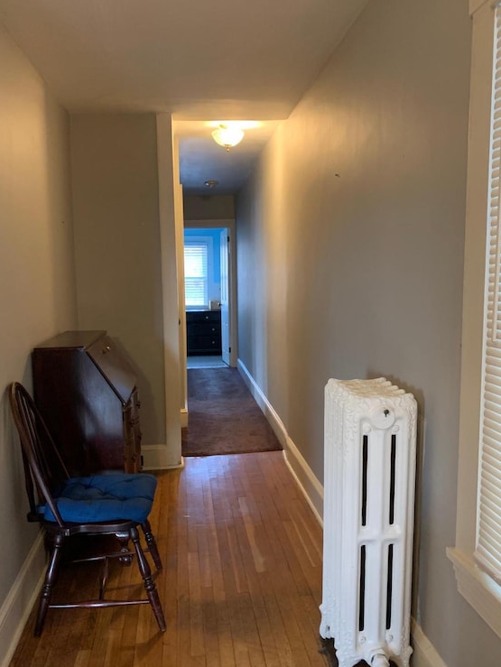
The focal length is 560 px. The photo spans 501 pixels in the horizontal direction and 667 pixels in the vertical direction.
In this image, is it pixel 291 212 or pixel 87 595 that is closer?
pixel 87 595

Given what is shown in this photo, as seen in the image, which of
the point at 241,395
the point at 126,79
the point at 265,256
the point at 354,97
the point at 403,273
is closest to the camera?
the point at 403,273

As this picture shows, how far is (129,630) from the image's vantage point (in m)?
2.07

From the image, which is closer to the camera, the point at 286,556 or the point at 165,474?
the point at 286,556

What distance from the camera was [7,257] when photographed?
2.08 meters

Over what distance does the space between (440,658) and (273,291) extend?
3.07 meters

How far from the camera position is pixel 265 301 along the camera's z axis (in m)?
4.85

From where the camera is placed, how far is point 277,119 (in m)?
3.67

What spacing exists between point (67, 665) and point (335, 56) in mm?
2621

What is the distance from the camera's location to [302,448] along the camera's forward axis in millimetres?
3407

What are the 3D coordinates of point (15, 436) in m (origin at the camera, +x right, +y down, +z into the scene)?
(-0.90, 0.40, 2.16)

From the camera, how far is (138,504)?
81.2 inches

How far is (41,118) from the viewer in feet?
9.09

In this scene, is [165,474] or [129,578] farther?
[165,474]

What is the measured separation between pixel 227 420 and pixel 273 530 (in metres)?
2.14

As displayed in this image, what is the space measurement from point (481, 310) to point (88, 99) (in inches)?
104

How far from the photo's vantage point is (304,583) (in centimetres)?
237

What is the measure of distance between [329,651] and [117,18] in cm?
244

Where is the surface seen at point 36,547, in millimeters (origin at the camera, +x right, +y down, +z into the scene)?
(-903, 904, 2365)

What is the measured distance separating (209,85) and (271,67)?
1.28 ft

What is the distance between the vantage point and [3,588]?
1939 millimetres

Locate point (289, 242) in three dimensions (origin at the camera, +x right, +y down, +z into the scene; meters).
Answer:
(0.25, -0.60, 3.68)

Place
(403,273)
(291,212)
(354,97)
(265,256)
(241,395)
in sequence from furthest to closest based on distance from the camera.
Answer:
(241,395), (265,256), (291,212), (354,97), (403,273)
